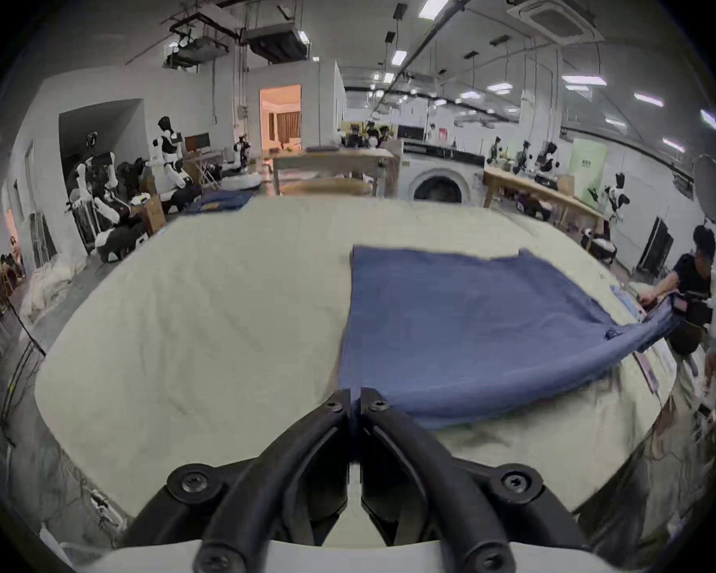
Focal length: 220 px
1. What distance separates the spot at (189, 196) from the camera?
250.4 centimetres or so.
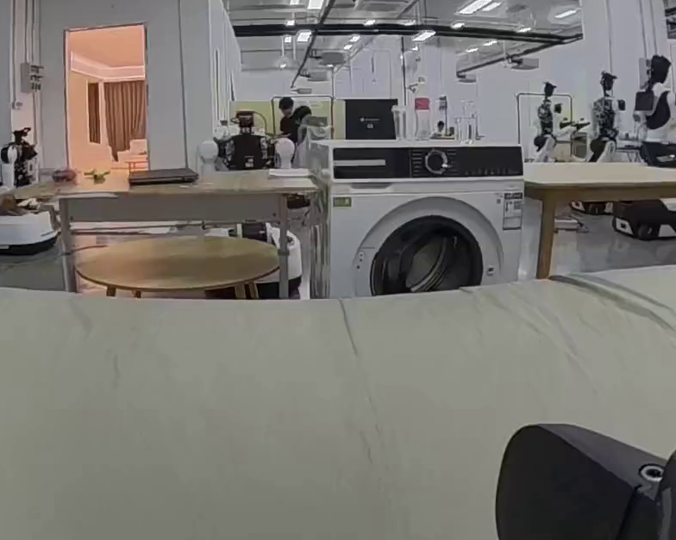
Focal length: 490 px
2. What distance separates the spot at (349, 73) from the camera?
757.7 centimetres or so.
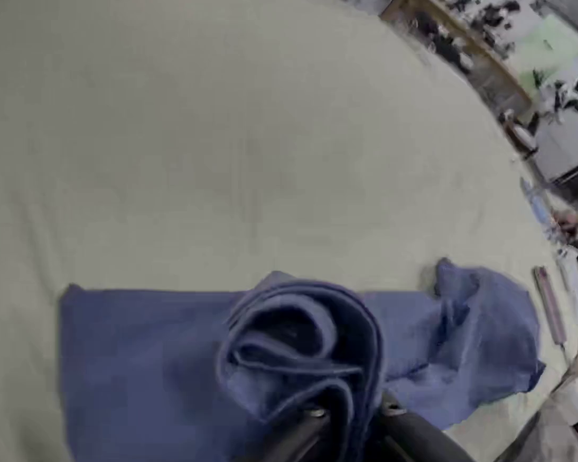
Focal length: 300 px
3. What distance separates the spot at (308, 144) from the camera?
27.1 centimetres or so.
